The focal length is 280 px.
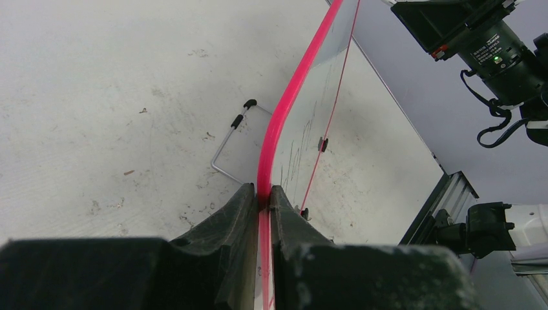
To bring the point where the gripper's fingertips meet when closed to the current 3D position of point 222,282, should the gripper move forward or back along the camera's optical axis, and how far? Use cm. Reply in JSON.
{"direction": "back", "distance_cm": 9.6}

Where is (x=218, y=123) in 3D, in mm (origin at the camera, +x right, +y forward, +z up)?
(-85, 439, 55)

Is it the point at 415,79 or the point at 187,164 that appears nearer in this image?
the point at 187,164

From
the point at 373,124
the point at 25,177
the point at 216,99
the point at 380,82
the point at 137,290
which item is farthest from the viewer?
the point at 380,82

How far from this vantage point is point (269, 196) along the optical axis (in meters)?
0.127

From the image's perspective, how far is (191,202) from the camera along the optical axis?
367mm

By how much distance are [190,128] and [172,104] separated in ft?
0.149

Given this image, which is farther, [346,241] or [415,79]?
[415,79]

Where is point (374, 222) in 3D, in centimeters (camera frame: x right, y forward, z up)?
(19.9, 54.4, -12.5)

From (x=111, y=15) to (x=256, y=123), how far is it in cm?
27.3

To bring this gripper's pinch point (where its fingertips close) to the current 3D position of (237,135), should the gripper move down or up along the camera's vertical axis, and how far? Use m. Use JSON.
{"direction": "up", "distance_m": 0.054}

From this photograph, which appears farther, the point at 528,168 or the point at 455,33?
the point at 528,168

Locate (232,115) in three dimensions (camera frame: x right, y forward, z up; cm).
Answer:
(-6.6, 45.9, 7.0)

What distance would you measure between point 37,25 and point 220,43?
10.36 inches

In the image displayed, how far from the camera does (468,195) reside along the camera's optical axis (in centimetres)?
79.7

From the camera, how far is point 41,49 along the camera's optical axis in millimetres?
343

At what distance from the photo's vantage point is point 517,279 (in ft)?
2.440

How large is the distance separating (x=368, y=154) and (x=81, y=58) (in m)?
0.545

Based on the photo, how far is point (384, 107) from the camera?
0.743 metres

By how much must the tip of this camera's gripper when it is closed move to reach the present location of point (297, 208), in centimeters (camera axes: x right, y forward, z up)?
(4.6, 30.3, -6.3)

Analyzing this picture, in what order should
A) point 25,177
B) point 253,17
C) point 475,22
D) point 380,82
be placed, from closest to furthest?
point 25,177
point 475,22
point 253,17
point 380,82

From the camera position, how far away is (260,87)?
20.51 inches

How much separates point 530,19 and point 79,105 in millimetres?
877

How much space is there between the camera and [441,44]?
365 millimetres

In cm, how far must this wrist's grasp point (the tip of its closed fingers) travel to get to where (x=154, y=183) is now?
24.8

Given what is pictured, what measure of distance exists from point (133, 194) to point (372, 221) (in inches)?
16.71

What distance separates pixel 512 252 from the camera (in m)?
0.781
